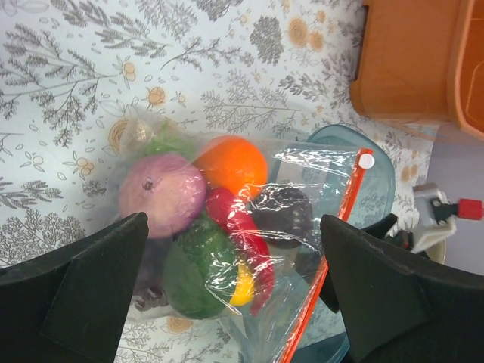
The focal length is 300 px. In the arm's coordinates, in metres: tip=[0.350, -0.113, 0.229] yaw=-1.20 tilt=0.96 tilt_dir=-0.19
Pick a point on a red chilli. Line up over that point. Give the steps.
Red chilli: at (225, 208)
Where the gripper would land: (149, 193)
Offset right in the picture ~ 0.058 m
Offset up in the picture ~ -0.015 m
Picture right, in the arm's axes = (cos(yaw), sin(yaw)) = (cos(-1.20), sin(-1.20)) = (0.362, -0.932)
Picture up, in the arm's axes = (-sin(yaw), cos(yaw)) = (0.932, 0.362)
Move = offset right * picture right + offset up * picture up = 0.058 * (0.362, -0.932) + (-0.015) * (0.932, 0.362) = (0.007, -0.059) m
Target = tip + move = (0.350, -0.113) + (0.007, -0.059) = (0.357, -0.172) m
Length of the move = sqrt(0.007**2 + (-0.059)**2) = 0.059 m
Lined up to begin with (within 0.02 m)? 0.059 >= 0.02, so no
